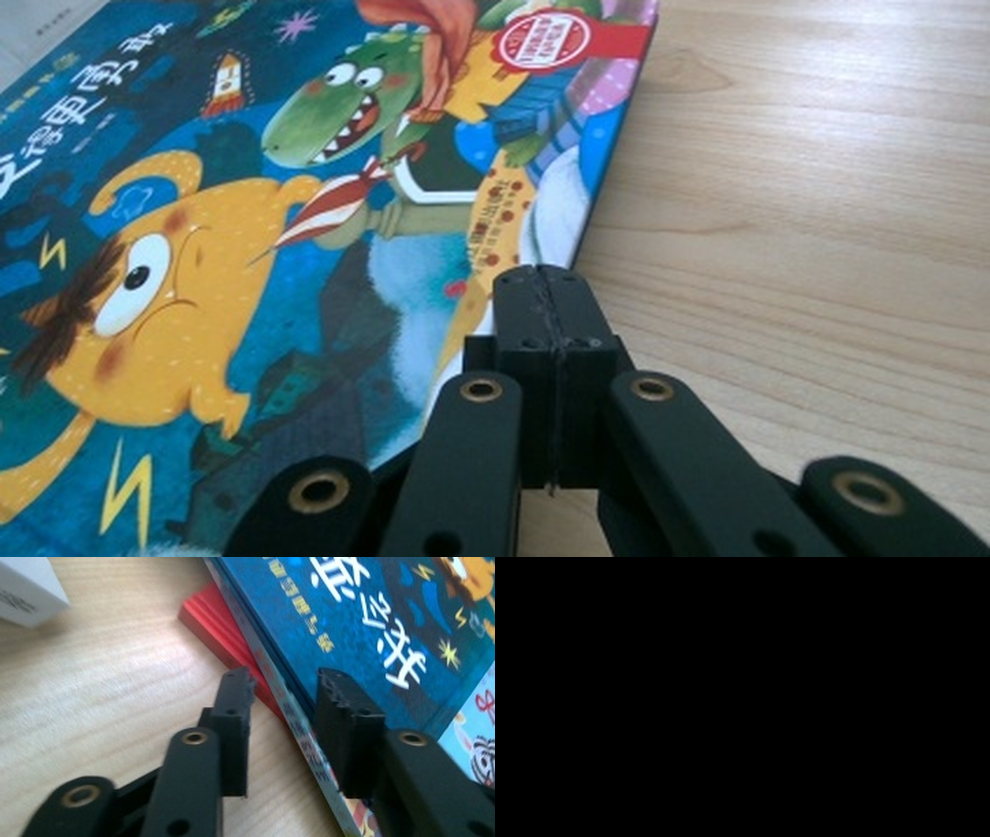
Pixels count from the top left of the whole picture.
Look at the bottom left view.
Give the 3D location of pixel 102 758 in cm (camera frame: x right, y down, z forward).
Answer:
(-5.0, 2.1, 10.4)

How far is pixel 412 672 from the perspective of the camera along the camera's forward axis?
0.14m

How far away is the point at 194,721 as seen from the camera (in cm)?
12.1

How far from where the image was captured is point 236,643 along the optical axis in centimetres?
12.6

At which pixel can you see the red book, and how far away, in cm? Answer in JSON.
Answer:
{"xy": [217, 627], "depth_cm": 12.4}

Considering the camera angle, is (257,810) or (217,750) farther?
(257,810)

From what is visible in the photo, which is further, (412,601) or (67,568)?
(412,601)

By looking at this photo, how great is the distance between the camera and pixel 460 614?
7.03 inches

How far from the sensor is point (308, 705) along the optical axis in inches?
4.54

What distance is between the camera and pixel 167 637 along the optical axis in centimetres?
12.5

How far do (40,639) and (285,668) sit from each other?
8.9cm

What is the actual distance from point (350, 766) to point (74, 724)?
0.09 meters

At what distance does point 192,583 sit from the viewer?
0.14m

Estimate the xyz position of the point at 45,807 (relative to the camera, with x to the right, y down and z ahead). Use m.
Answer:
(-0.037, 0.020, 0.055)

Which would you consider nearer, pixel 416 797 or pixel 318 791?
pixel 416 797

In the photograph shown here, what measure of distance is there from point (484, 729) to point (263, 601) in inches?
6.22

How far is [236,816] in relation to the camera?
0.12 meters

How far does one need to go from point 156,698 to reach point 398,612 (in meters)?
0.13
